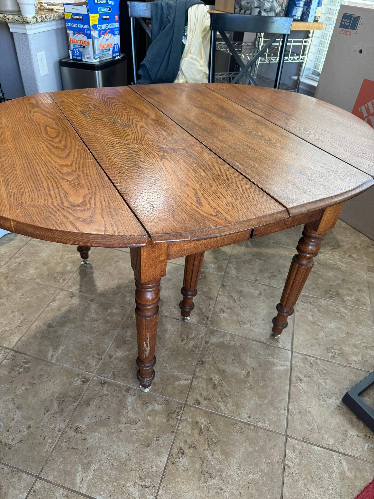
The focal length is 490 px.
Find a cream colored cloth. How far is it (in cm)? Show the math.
Location: (196, 47)
Edge pixels: (191, 82), (201, 3)
Size in pixels = sqrt((201 - 191)**2 + (82 - 3)**2) = 80 px
Actual size ~ 47.8 cm
Depth = focal length * actual size / size in pixels = 490 * 47.8 / 80 = 292.8 cm
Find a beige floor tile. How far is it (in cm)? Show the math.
Location: (74, 331)
Edge pixels: (17, 349), (127, 312)
Size in pixels = sqrt((127 - 17)**2 + (349 - 312)**2) = 116 px
Actual size ~ 47.9 cm
Depth = focal length * actual size / size in pixels = 490 * 47.9 / 116 = 202.3 cm
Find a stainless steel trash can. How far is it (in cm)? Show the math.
Location: (93, 73)
Edge pixels: (60, 75), (126, 71)
Size in pixels = sqrt((126 - 60)**2 + (75 - 71)**2) = 66 px
Actual size ~ 39.1 cm
Depth = focal length * actual size / size in pixels = 490 * 39.1 / 66 = 290.3 cm
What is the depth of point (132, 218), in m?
1.28
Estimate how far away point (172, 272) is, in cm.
235.9
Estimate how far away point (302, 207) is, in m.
1.38
